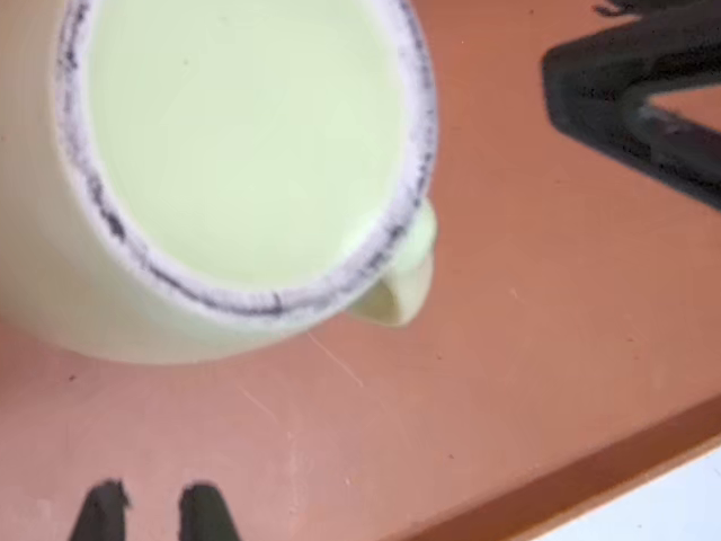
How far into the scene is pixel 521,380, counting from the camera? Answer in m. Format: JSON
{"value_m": 0.264}
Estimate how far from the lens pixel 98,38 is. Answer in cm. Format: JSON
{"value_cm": 8.5}
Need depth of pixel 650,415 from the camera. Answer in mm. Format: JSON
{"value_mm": 293}
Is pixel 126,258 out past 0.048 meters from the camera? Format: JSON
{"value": true}
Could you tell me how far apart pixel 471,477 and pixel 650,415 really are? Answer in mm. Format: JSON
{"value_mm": 73}
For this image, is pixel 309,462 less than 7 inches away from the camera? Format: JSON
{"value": false}
